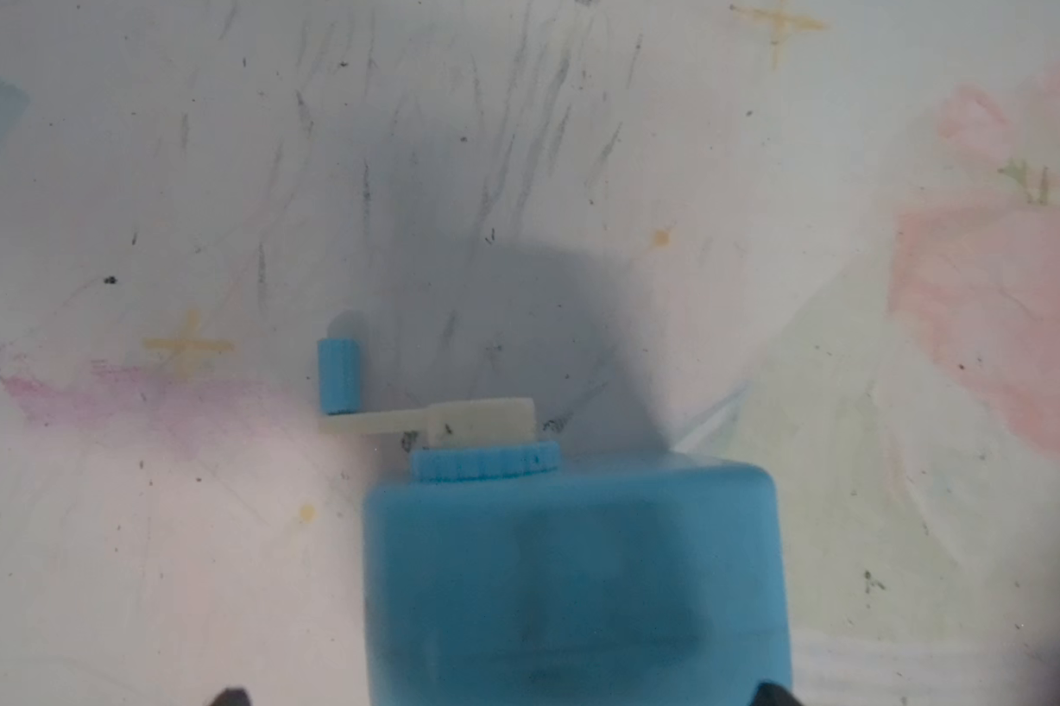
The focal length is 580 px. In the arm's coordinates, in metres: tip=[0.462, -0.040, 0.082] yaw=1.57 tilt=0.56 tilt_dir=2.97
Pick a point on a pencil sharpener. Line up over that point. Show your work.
Pencil sharpener: pixel (573, 584)
Spot straight below the gripper: (492, 659)
Gap right in the image ≈ 0.016 m
Gap up in the image ≈ 0.011 m
Image right, in the arm's axes = (cos(yaw), sin(yaw)) = (cos(1.57), sin(1.57)) = (0.001, 1.000)
Image up, in the arm's axes = (-sin(yaw), cos(yaw)) = (-1.000, 0.001)
Move = gap right × image right + gap up × image up = 0.016 × (0.001, 1.000) + 0.011 × (-1.000, 0.001) = (-0.011, 0.016) m
Target = tip + move = (0.462, -0.040) + (-0.011, 0.016) = (0.451, -0.024) m
Distance to move = √((-0.011)² + 0.016²) = 0.019 m
Lined up before moving (within 0.02 m)? 0.019 < 0.02, so yes
